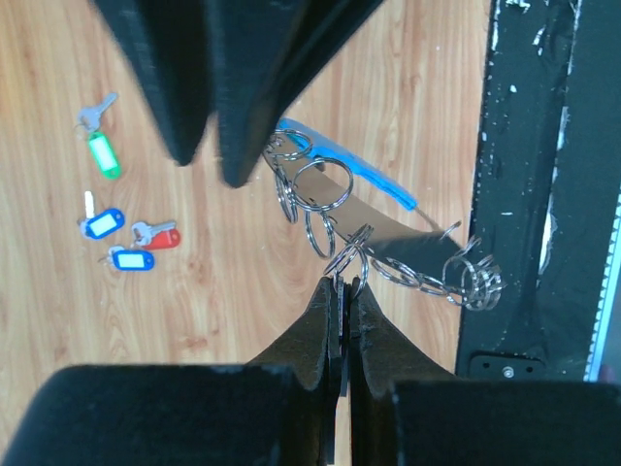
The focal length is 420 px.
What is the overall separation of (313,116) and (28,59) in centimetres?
29.8

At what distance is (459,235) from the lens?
377mm

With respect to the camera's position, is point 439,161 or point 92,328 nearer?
point 439,161

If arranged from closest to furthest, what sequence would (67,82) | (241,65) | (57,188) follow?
(241,65) → (67,82) → (57,188)

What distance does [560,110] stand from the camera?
32.8 cm

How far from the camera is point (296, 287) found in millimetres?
431

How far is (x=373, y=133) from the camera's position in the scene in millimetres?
375

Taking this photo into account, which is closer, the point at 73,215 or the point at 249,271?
the point at 249,271

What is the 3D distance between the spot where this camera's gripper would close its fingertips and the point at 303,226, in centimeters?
26.7

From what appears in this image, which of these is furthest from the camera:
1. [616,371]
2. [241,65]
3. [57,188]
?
[57,188]

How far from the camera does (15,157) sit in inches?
18.81

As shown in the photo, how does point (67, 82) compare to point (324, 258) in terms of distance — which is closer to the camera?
point (324, 258)

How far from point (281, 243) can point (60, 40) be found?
0.959 ft

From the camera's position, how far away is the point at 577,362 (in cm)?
37.2

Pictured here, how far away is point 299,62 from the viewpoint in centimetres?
11.6

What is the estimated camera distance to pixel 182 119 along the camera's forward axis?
12.6 centimetres

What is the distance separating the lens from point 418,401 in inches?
1.23

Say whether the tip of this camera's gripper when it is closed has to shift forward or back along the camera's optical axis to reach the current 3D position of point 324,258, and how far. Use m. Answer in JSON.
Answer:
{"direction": "forward", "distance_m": 0.254}

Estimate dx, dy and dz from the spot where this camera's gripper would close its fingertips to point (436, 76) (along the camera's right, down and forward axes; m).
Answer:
(0.095, -0.153, 0.202)

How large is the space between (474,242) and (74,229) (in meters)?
0.423

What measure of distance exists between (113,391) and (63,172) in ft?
1.652

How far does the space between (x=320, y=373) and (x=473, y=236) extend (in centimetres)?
33.7

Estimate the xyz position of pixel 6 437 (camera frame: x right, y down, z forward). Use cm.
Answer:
(-40.4, 27.3, 59.2)

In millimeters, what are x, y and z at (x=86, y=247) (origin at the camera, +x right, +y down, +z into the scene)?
(-245, 16, 483)

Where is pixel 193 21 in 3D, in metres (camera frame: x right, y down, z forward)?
(-0.030, -0.054, 0.111)

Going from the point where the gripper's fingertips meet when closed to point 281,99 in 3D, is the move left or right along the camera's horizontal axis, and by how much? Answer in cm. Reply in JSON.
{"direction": "left", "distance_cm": 2.0}

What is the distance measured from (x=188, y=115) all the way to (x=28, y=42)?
0.423 metres
